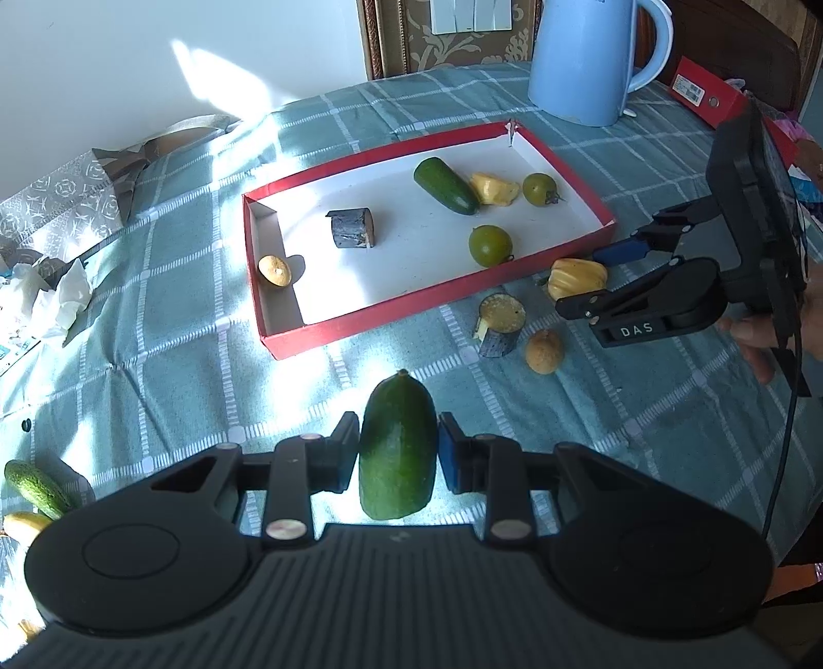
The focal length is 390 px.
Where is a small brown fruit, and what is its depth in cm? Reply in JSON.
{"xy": [544, 349], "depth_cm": 25.1}
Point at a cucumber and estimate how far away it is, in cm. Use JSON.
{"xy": [438, 179], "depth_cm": 33.9}
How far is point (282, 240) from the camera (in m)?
0.352
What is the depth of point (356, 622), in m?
0.041
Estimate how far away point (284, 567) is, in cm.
5.1
